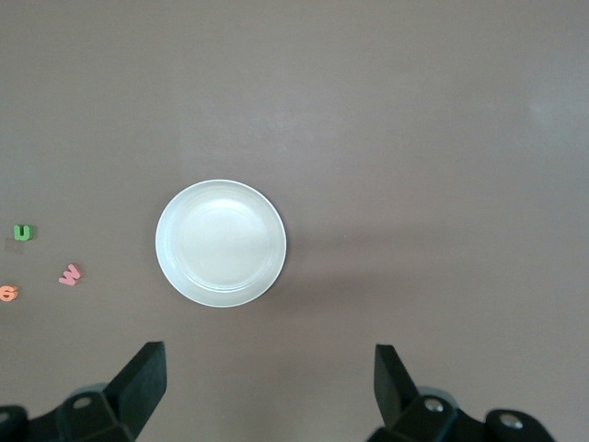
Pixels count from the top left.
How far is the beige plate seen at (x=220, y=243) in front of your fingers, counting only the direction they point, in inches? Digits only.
15.7
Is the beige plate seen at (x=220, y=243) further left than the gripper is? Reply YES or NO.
YES.
